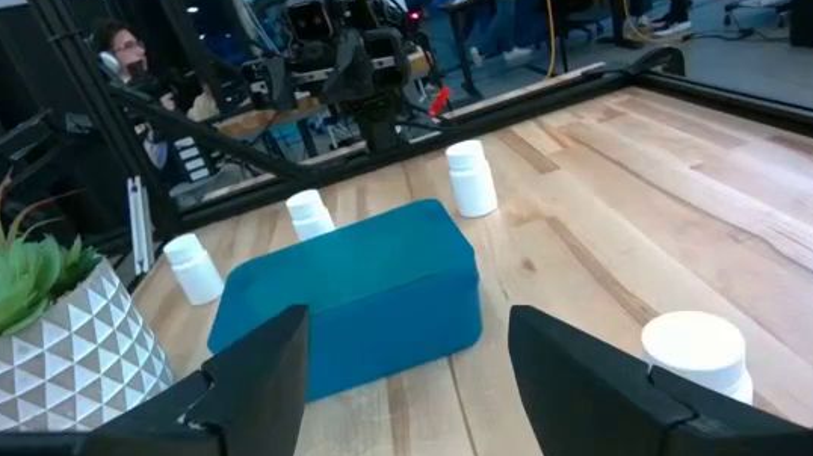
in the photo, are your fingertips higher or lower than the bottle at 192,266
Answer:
In the photo, the fingertips appear lower than the bottle at 192,266.
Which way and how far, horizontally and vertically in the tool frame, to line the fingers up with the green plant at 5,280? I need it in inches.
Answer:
It's 9.3 inches left and 2.7 inches down.
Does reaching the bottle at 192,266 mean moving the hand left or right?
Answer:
Confirmed: left.
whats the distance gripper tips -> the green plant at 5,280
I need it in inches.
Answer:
Estimated at 11.9 inches.
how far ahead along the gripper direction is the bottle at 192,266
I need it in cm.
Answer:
The bottle at 192,266 is 37.4 centimetres ahead.
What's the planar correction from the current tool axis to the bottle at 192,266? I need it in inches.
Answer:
Move 7.9 inches left and 5.6 inches down.
